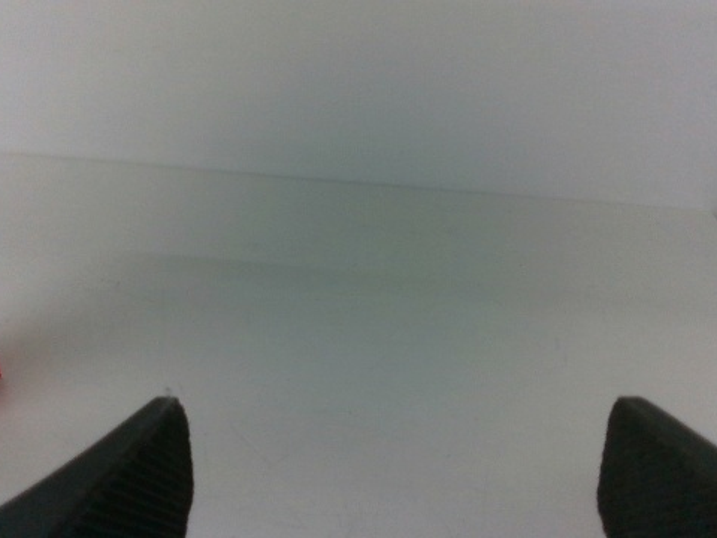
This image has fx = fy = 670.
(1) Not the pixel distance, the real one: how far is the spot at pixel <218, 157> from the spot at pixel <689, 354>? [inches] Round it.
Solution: around 18 in
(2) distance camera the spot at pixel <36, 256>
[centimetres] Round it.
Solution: around 51 cm
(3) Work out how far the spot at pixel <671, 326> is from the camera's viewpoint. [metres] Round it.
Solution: around 0.45 m
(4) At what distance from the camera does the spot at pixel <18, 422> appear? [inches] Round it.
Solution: around 14 in
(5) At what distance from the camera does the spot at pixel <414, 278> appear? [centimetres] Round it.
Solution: around 50 cm
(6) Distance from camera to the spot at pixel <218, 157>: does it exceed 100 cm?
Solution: no
